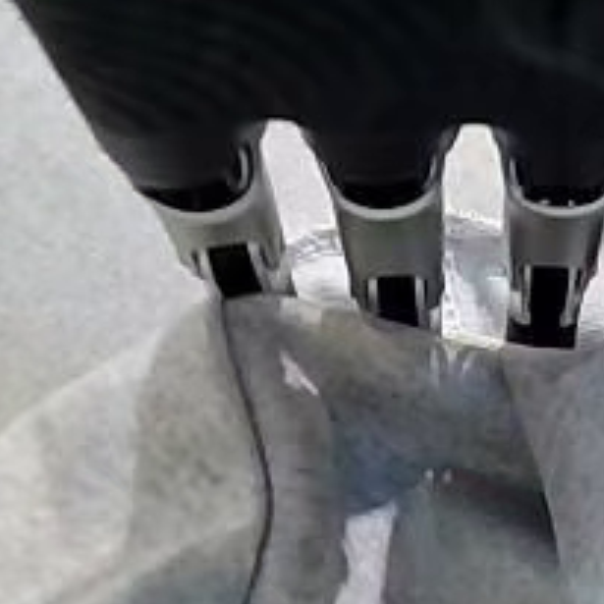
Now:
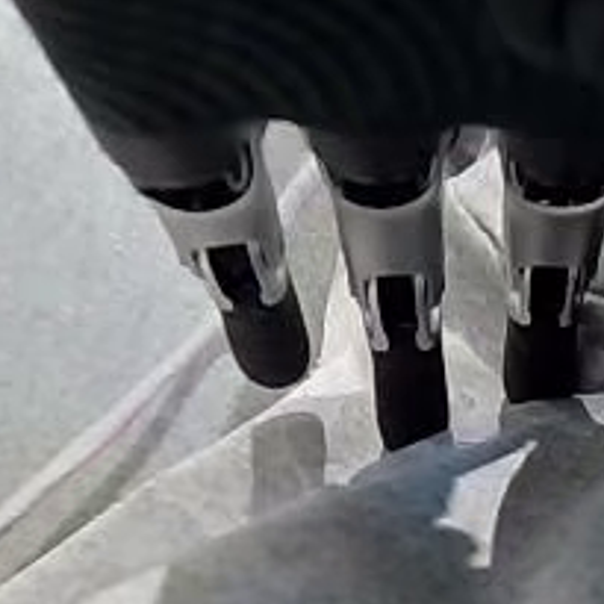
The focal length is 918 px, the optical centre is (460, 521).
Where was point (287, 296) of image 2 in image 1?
on the gripper
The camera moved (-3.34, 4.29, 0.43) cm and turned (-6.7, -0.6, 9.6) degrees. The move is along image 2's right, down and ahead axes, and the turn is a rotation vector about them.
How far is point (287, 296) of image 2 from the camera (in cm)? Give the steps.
Match in image 1: it moves with the camera, so can't triangulate
Depth ≈ 14.9 cm
